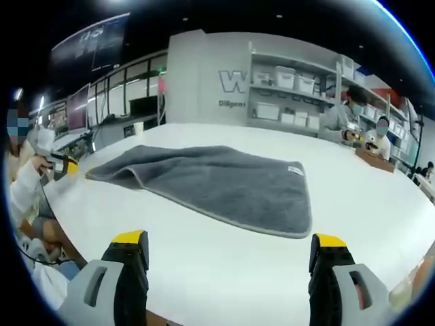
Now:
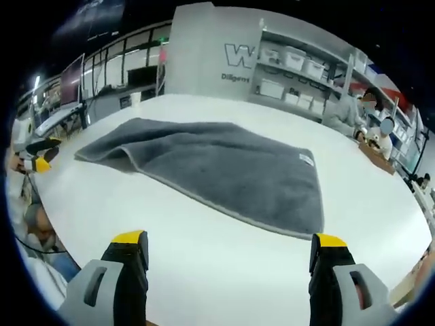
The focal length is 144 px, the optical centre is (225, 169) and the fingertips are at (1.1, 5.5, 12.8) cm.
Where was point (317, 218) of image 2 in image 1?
[304, 219]
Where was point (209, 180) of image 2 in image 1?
[205, 194]
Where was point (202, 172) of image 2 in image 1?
[199, 187]
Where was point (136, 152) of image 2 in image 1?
[141, 172]
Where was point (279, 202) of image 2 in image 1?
[266, 207]
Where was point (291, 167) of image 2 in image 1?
[280, 178]
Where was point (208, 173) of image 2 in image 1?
[204, 188]
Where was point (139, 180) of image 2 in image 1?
[144, 195]
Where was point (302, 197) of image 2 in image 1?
[290, 202]
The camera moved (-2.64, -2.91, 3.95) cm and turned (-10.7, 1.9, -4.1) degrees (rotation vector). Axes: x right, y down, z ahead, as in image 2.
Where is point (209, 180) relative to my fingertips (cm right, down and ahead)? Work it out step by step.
Match in image 1: (205, 194)
Lens distortion: small
Corrected for the turn = (205, 194) rotated by (10.7, -1.9, 4.1) degrees = (200, 165)
Parallax in y = 165 - 180 = -15 px
Pixels from centre = 165 - 169 = -4 px
Depth = (focal length * move down - pixels from centre * move ahead) / parallax = (144 * (-2.91) - (-4) * 3.95) / (-15) = (-419.04 - (-15.8)) / (-15) = -403.24 / (-15) = 26.9 cm
Right of the camera ~ -3.1 cm
Down from the camera ~ 2.2 cm
Offset = (right, down, depth) - fingertips = (-3.1, 2.2, 26.9) - (1.1, 5.5, 12.8) = (-4.2, -3.3, 14.1) cm
Between the fingers? no
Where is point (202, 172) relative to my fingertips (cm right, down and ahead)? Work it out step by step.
Match in image 1: (199, 187)
Lens distortion: small
Corrected for the turn = (199, 187) rotated by (10.7, -1.9, 4.1) degrees = (194, 158)
Parallax in y = 158 - 172 = -14 px
Pixels from centre = 158 - 169 = -11 px
Depth = (focal length * move down - pixels from centre * move ahead) / parallax = (144 * (-2.91) - (-11) * 3.95) / (-14) = (-419.04 - (-43.45)) / (-14) = -375.59 / (-14) = 26.8 cm
Right of the camera = (x - centre x) * depth / focal length = (202 - 225) * 26.8 / 144 = -4.3 cm
Down from the camera = (y - centre y) * depth / focal length = (172 - 169) * 26.8 / 144 = 0.6 cm
Offset = (right, down, depth) - fingertips = (-4.3, 0.6, 26.8) - (1.1, 5.5, 12.8) = (-5.4, -4.9, 14.0) cm
Between the fingers? no
